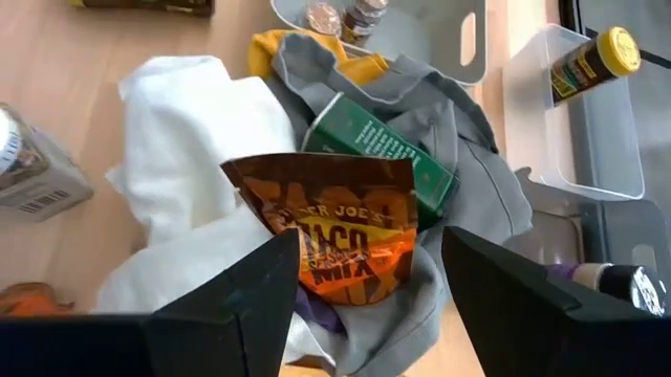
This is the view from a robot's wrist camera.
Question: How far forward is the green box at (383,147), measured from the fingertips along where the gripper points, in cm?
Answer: The along-axis distance from the fingertips to the green box at (383,147) works out to 7.7 centimeters.

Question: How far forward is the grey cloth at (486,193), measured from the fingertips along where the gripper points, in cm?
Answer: The along-axis distance from the fingertips to the grey cloth at (486,193) works out to 9.4 centimeters.

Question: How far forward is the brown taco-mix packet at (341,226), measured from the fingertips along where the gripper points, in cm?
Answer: The along-axis distance from the fingertips to the brown taco-mix packet at (341,226) works out to 3.7 centimeters.

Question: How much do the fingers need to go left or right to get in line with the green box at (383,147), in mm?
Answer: With respect to the gripper tips, the lateral displacement of the green box at (383,147) is 15 millimeters right.

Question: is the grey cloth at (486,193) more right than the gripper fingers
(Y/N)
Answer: Y

